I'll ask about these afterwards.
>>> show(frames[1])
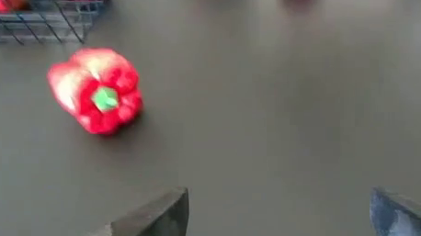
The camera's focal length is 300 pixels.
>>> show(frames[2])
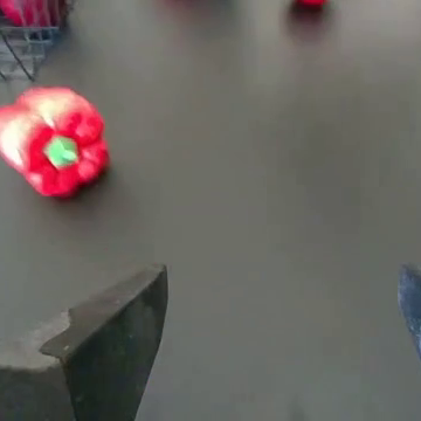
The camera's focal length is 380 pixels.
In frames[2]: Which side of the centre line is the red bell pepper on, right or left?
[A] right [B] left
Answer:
[B]
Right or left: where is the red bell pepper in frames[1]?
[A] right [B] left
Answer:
[B]
